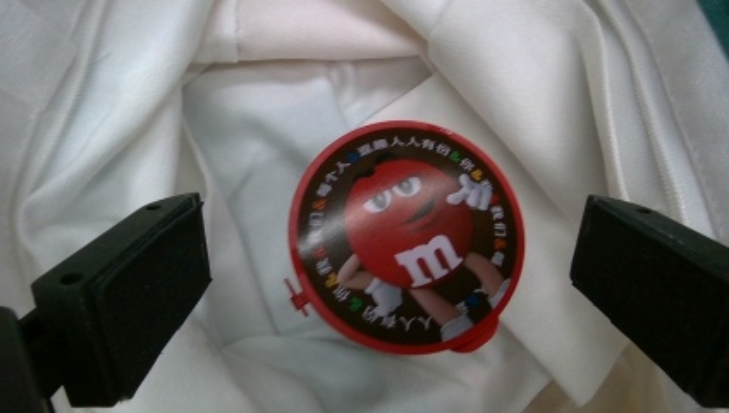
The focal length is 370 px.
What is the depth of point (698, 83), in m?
0.116
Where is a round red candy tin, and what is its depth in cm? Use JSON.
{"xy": [406, 233], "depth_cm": 9.8}
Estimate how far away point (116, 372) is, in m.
0.061
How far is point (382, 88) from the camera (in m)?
0.194
